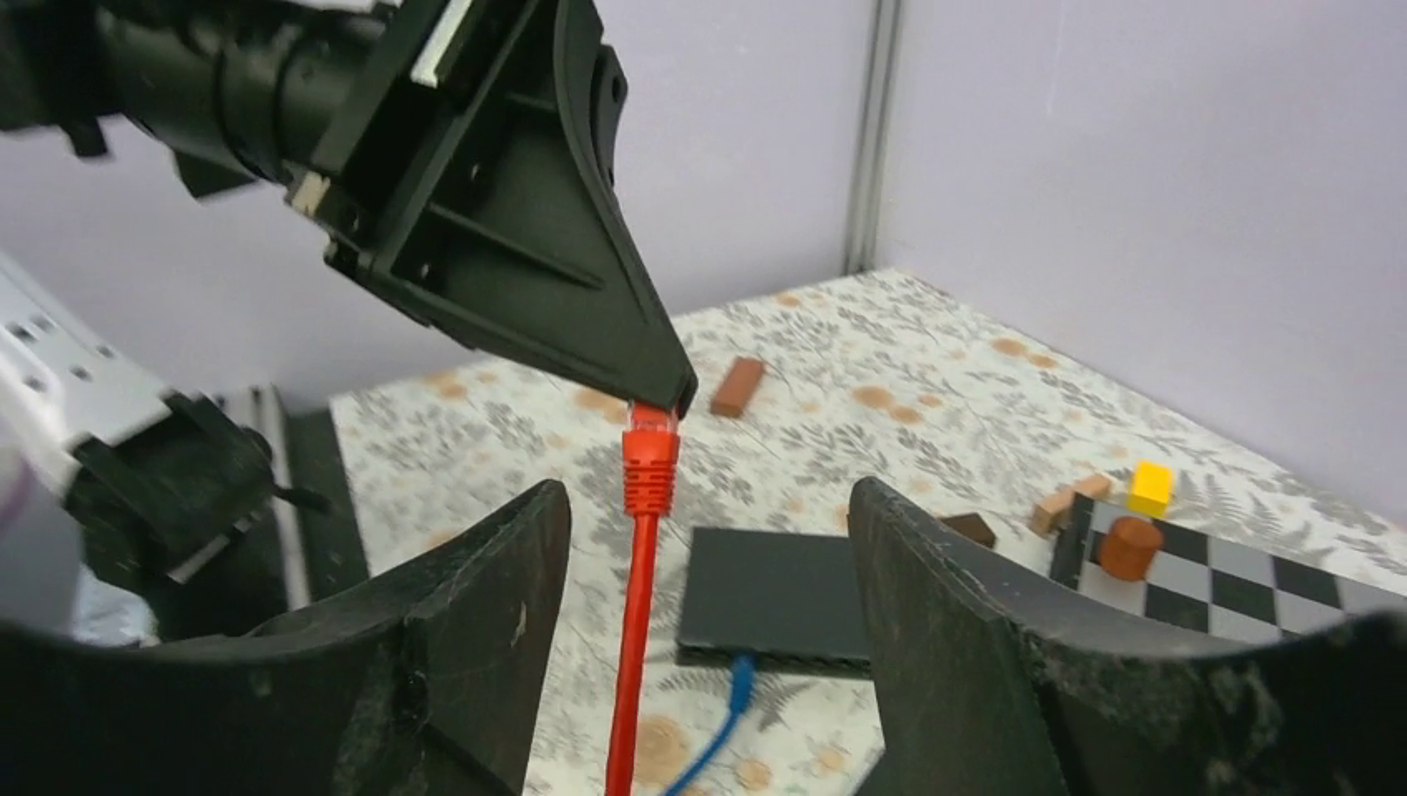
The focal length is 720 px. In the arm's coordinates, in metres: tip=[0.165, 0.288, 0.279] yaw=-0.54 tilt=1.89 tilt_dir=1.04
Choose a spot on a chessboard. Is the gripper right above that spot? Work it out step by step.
Chessboard: pixel (1223, 589)
Where the gripper would land: below the picture
Gap right in the picture ≈ 0.320 m
Gap up in the picture ≈ 0.202 m
Picture right, in the arm's axes = (cos(yaw), sin(yaw)) = (cos(-0.54), sin(-0.54)) = (0.858, -0.514)
Picture up, in the arm's axes = (-sin(yaw), cos(yaw)) = (0.514, 0.858)
Move = gap right × picture right + gap up × picture up = 0.320 × (0.858, -0.514) + 0.202 × (0.514, 0.858) = (0.378, 0.009) m
Goal = tip + move = (0.165, 0.288) + (0.378, 0.009) = (0.543, 0.297) m
Length of the move = √(0.378² + 0.009²) = 0.378 m
Lined up (within 0.02 m)? 0.378 ≥ 0.02, so no
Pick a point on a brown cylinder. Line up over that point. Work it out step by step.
Brown cylinder: pixel (1130, 546)
Where the gripper would land: below the picture
Gap right in the picture ≈ 0.258 m
Gap up in the picture ≈ 0.213 m
Picture right, in the arm's axes = (cos(yaw), sin(yaw)) = (cos(-0.54), sin(-0.54)) = (0.858, -0.514)
Picture up, in the arm's axes = (-sin(yaw), cos(yaw)) = (0.514, 0.858)
Move = gap right × picture right + gap up × picture up = 0.258 × (0.858, -0.514) + 0.213 × (0.514, 0.858) = (0.331, 0.050) m
Goal = tip + move = (0.165, 0.288) + (0.331, 0.050) = (0.496, 0.338) m
Length of the move = √(0.331² + 0.050²) = 0.335 m
Lined up before the move (within 0.02 m)? 0.335 ≥ 0.02, so no
